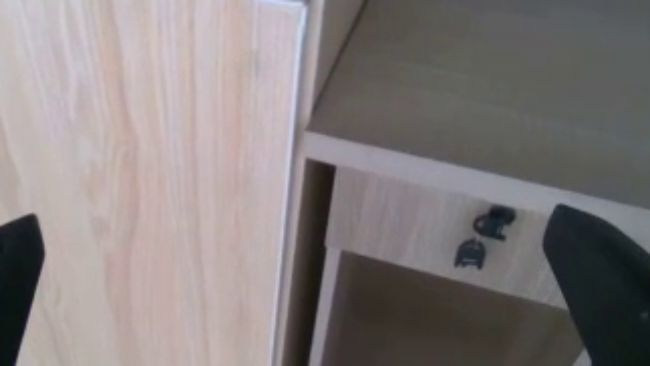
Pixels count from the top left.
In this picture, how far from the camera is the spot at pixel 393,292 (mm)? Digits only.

1125

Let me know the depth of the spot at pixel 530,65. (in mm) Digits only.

648

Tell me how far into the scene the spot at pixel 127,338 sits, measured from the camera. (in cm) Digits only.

81.3

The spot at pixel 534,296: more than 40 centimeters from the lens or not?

yes

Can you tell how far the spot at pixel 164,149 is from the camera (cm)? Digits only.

59.3

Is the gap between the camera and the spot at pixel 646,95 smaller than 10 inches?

no

